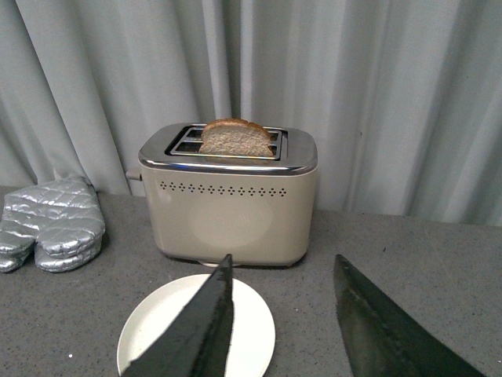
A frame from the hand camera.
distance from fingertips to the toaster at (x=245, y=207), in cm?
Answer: 32.4 centimeters.
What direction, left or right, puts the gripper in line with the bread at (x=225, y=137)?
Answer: Left.
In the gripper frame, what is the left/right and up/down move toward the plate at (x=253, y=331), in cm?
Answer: 0.6 centimeters left, then 27.9 centimeters down.
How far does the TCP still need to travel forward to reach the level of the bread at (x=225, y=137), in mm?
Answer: 317 millimeters.
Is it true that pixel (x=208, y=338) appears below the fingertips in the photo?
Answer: Yes.
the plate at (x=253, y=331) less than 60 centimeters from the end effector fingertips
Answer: Yes.
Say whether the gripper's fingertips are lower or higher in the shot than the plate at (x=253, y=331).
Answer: Higher.
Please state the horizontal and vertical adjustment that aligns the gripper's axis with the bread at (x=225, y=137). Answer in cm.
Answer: 4.3 centimeters left, then 7.3 centimeters down.
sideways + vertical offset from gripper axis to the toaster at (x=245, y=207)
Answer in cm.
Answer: 1.7 centimeters left, then 16.1 centimeters down.
